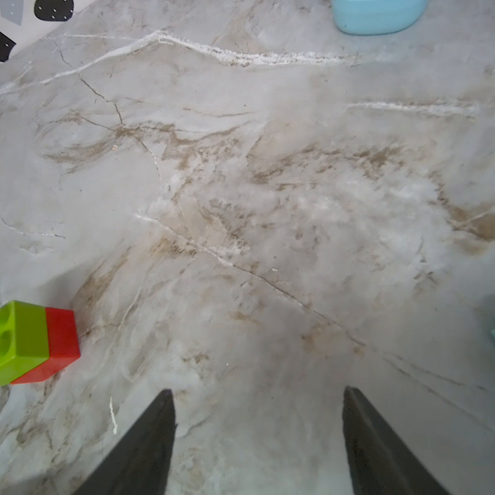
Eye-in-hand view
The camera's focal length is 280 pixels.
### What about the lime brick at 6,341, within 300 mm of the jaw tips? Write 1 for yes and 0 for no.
1

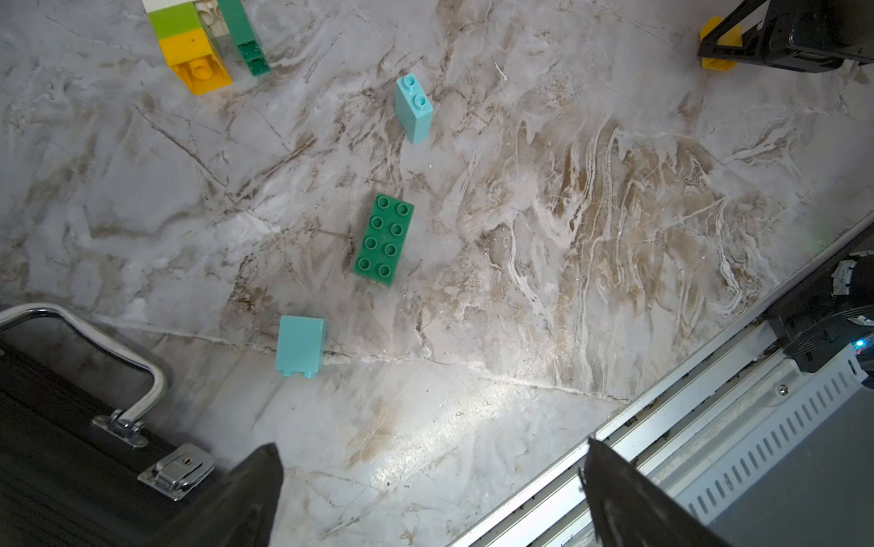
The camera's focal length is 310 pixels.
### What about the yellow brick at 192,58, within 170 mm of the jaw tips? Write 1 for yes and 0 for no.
0

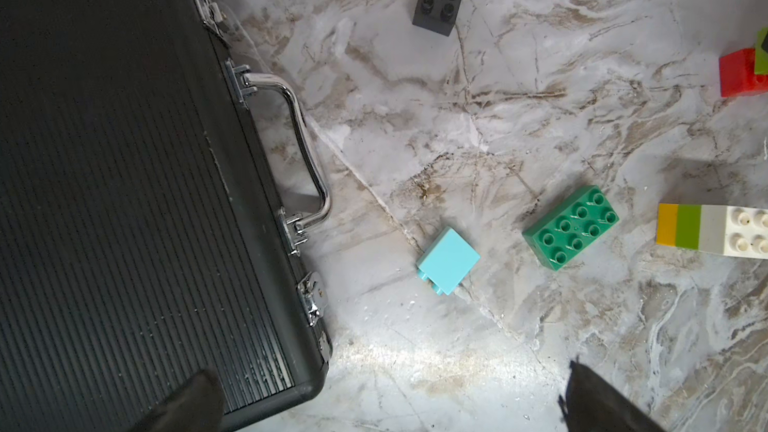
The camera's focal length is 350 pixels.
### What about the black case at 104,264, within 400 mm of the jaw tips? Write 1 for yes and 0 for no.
1

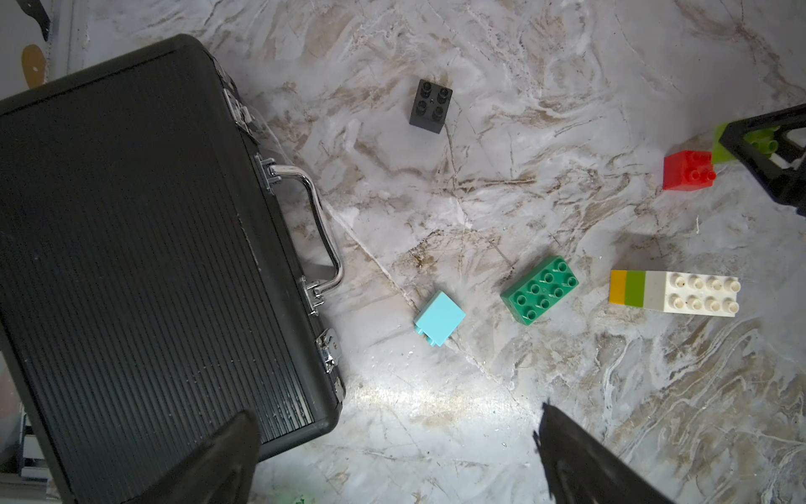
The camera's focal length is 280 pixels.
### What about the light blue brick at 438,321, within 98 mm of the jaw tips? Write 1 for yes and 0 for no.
0

